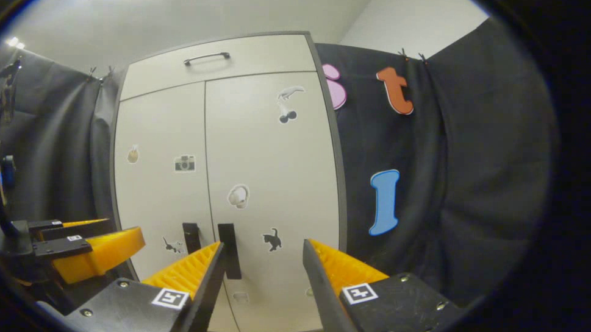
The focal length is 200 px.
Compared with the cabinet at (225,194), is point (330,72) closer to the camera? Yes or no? No
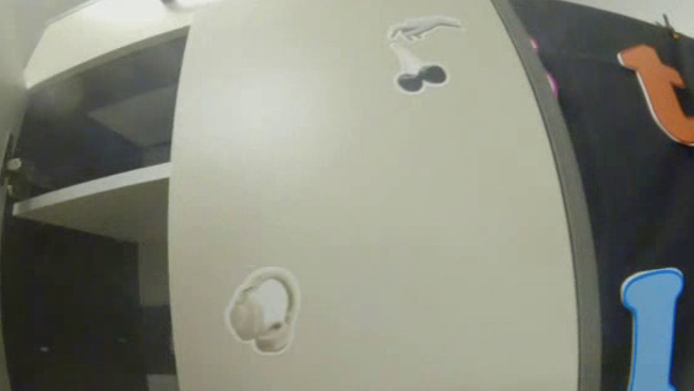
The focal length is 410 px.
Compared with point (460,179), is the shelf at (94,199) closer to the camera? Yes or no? No
